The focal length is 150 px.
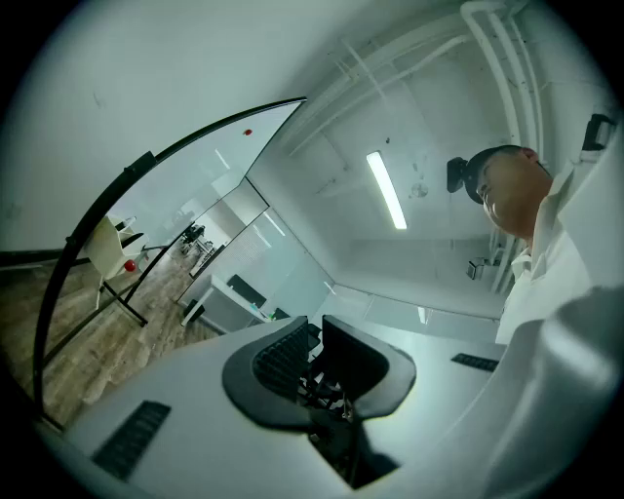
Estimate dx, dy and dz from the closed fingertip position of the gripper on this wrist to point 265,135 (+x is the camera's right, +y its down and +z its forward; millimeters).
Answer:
(-229, -587, 491)

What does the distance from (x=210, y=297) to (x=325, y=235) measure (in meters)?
2.571

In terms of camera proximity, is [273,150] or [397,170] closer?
[397,170]

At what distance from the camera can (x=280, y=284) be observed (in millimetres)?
2734

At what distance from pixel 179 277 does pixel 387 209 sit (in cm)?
449.5

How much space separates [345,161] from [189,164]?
2.572 meters

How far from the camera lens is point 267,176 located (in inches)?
103.54

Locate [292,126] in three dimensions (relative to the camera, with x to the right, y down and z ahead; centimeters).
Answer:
(-30.9, -202.5, 208.2)

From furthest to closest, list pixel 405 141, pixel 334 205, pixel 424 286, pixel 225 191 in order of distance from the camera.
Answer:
pixel 334 205 → pixel 424 286 → pixel 405 141 → pixel 225 191

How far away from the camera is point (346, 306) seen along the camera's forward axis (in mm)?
2811

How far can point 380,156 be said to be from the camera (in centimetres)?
139.0

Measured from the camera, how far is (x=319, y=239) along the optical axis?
3.237m

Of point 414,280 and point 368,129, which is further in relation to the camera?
point 414,280

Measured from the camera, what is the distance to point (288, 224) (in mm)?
2856

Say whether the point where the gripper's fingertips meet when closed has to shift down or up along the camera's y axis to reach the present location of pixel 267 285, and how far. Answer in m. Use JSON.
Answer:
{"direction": "down", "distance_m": 0.672}

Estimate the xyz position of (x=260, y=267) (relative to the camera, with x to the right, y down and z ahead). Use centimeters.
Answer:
(-91.2, 39.4, 256.7)

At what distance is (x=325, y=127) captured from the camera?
2066 millimetres

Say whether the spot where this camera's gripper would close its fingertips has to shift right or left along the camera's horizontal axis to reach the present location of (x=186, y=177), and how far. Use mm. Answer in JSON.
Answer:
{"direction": "left", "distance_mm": 449}

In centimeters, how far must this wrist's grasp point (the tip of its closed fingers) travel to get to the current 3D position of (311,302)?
315.7

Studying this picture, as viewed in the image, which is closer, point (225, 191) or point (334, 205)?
point (225, 191)

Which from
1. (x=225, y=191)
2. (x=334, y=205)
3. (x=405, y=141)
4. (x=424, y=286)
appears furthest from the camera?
(x=334, y=205)

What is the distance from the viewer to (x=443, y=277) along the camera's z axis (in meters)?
2.031

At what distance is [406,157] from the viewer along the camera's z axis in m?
1.723

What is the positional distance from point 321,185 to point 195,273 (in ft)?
11.855

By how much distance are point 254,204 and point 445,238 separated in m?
3.617

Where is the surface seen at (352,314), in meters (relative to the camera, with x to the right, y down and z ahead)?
(0.784, 1.311, 2.607)

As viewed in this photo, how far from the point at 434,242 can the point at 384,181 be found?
191.8 centimetres
